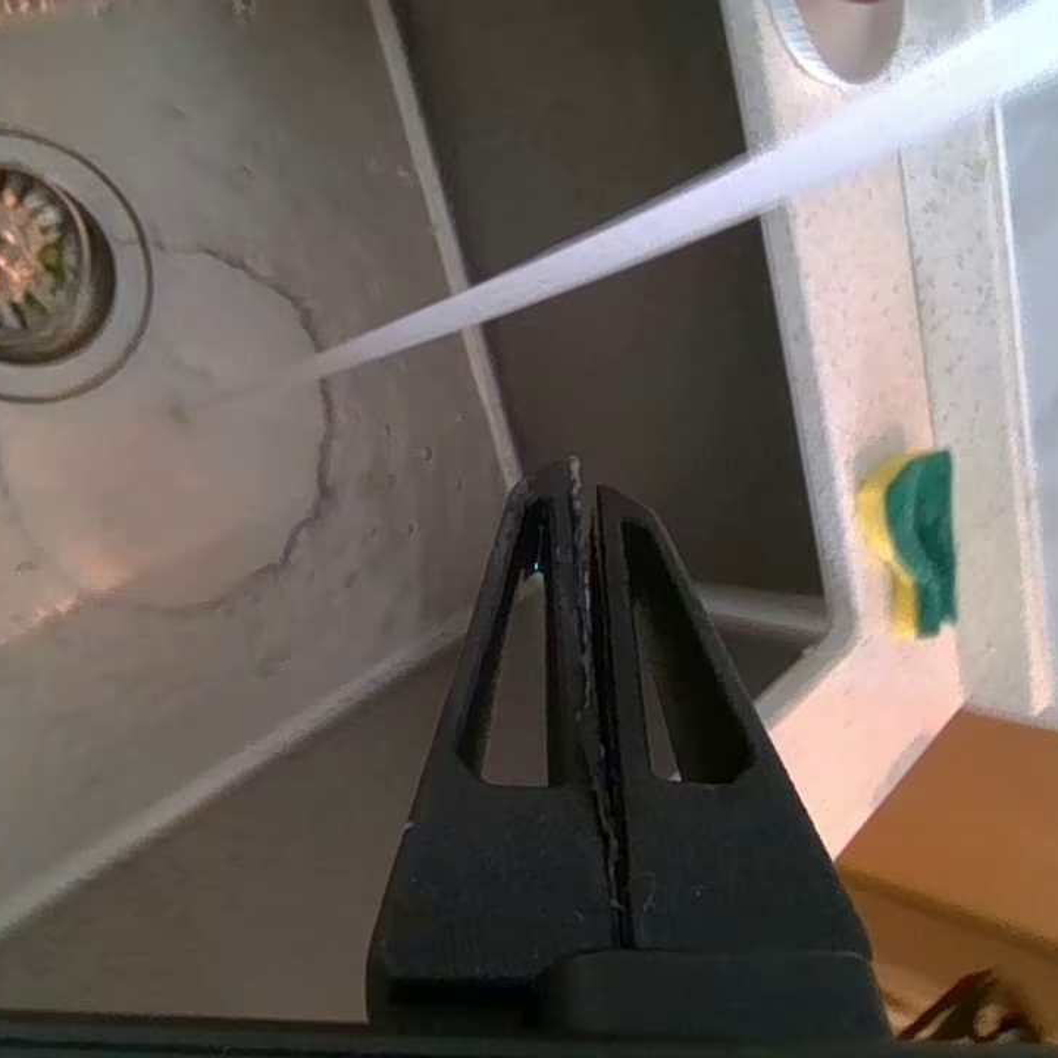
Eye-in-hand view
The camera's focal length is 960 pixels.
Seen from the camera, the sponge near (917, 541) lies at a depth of 48.8 centimetres.
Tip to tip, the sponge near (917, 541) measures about 9.9 centimetres.
